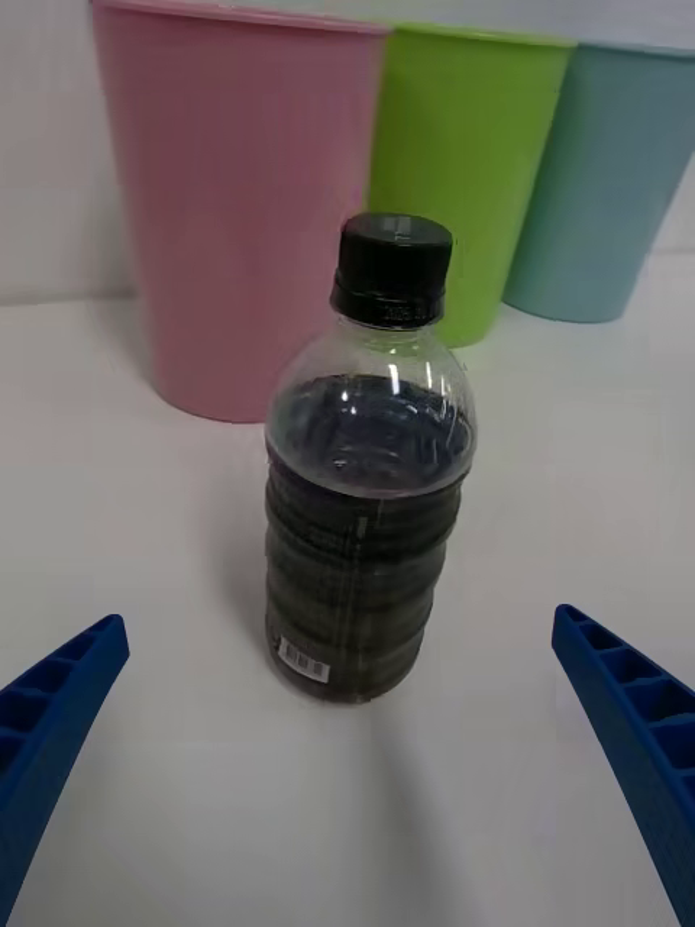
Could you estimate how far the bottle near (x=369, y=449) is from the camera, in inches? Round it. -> 6 inches
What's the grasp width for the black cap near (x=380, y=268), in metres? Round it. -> 0.03 metres
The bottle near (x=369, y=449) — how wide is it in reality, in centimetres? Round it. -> 6 centimetres
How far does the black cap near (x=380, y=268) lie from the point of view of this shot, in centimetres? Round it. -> 14 centimetres
